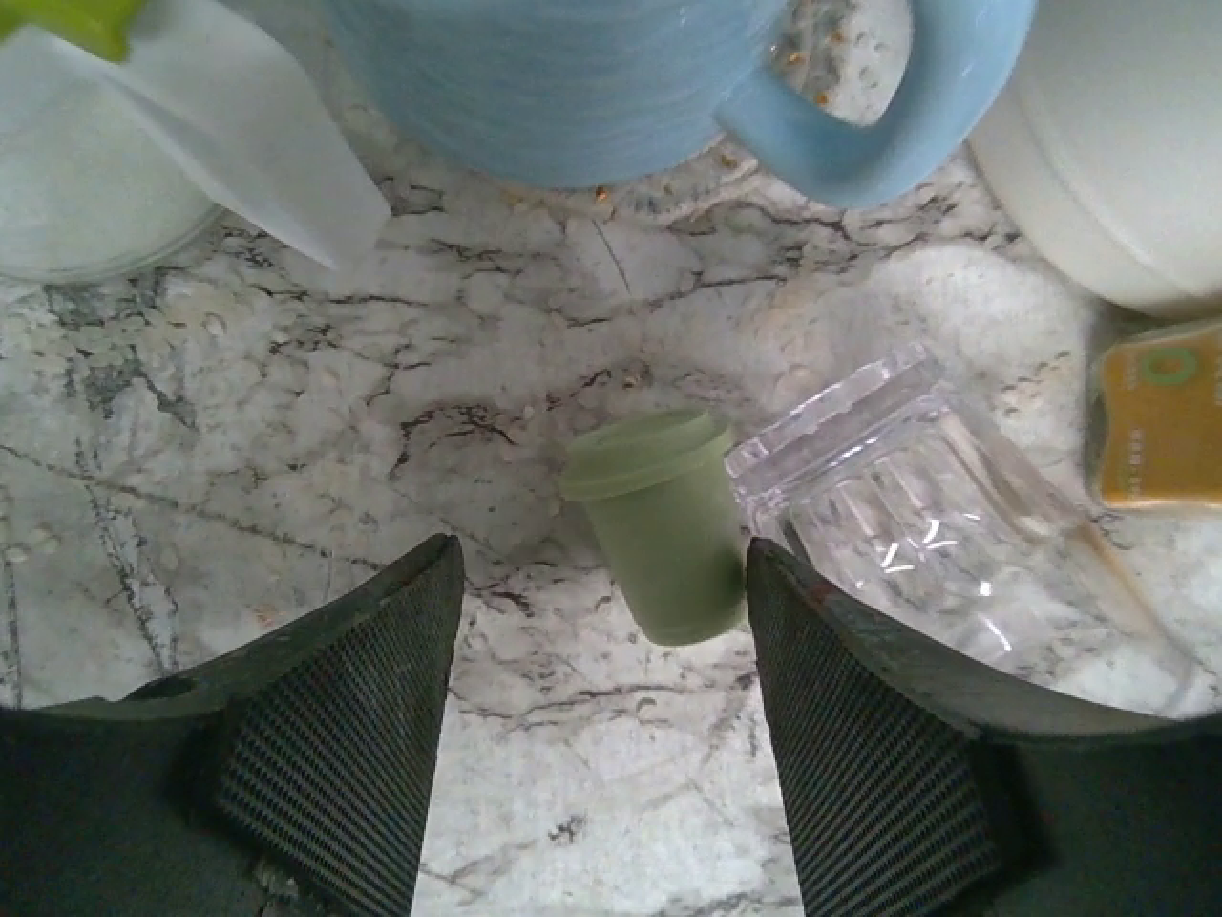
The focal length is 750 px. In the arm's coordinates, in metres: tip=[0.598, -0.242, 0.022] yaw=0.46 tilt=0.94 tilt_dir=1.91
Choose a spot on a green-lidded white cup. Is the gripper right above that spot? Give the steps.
Green-lidded white cup: pixel (646, 476)
Going straight down, the gripper lands at: (569, 546)
Gap right in the picture ≈ 0.010 m
Gap up in the picture ≈ 0.014 m
Picture right, in the arm's axes = (cos(yaw), sin(yaw)) = (cos(0.46), sin(0.46)) = (0.896, 0.444)
Picture up, in the arm's axes = (-sin(yaw), cos(yaw)) = (-0.444, 0.896)
Move = gap right * picture right + gap up * picture up = 0.010 * (0.896, 0.444) + 0.014 * (-0.444, 0.896) = (0.003, 0.017) m
Target = tip + move = (0.598, -0.242) + (0.003, 0.017) = (0.601, -0.225) m
Distance to move = sqrt(0.003^2 + 0.017^2) = 0.017 m
Lined up (within 0.02 m)? 0.017 < 0.02, so yes
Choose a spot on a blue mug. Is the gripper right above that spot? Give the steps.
Blue mug: pixel (545, 94)
Going straight down, the gripper lands at: (569, 546)
Gap right in the picture ≈ -0.009 m
Gap up in the picture ≈ 0.078 m
Picture right, in the arm's axes = (cos(yaw), sin(yaw)) = (cos(0.46), sin(0.46)) = (0.896, 0.444)
Picture up, in the arm's axes = (-sin(yaw), cos(yaw)) = (-0.444, 0.896)
Move = gap right * picture right + gap up * picture up = -0.009 * (0.896, 0.444) + 0.078 * (-0.444, 0.896) = (-0.043, 0.066) m
Target = tip + move = (0.598, -0.242) + (-0.043, 0.066) = (0.555, -0.176) m
Distance to move = sqrt((-0.043)^2 + 0.066^2) = 0.079 m
Lined up (within 0.02 m)? 0.079 >= 0.02, so no
